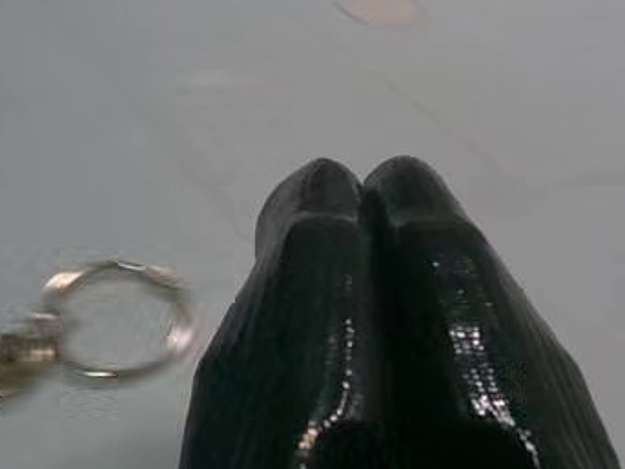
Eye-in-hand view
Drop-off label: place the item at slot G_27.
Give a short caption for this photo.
Black gripper fingers near a metal ring
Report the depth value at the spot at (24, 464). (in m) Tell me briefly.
About 0.175 m from the camera.
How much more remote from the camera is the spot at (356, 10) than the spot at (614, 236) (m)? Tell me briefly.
I'd say 0.118 m.
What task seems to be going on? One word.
Grasping
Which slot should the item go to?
Slot G_27
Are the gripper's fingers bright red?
No, they're black.
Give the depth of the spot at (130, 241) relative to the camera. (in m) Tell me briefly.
About 0.232 m from the camera.
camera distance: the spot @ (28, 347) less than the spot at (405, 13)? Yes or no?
Yes.
